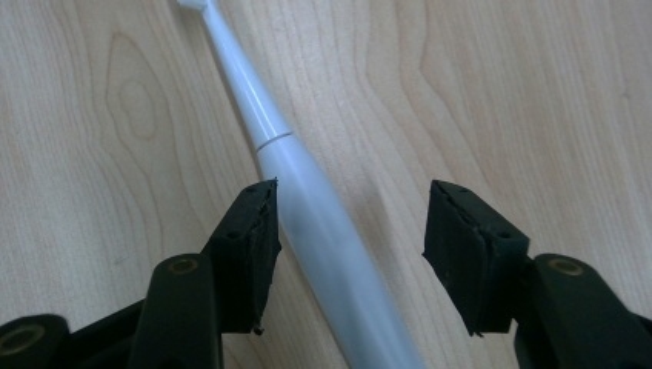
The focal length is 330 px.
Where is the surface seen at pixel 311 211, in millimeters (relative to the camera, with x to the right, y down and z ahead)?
(-4, 9, 109)

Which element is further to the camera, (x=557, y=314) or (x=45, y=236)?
(x=45, y=236)

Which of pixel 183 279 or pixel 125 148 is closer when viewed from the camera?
pixel 183 279

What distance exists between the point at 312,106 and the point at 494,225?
9.0cm

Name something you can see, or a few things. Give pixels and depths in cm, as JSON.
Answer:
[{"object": "white toothbrush", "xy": [308, 200], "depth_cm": 11.0}]

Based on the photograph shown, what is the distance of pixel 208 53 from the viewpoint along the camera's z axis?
13.8 cm

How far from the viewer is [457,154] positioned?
5.82 inches

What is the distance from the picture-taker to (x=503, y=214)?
0.15m

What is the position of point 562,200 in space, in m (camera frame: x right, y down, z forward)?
(0.109, 0.007, 0.152)

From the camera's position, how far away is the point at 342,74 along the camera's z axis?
14.4 centimetres

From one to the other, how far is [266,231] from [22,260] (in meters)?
0.11

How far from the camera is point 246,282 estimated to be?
0.07 m

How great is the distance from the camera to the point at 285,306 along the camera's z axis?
136mm

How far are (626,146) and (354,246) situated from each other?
0.466ft

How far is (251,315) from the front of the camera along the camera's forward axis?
0.242 feet

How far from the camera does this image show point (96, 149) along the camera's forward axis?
131 millimetres

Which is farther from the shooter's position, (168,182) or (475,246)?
(168,182)

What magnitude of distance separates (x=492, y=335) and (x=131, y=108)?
0.592 ft
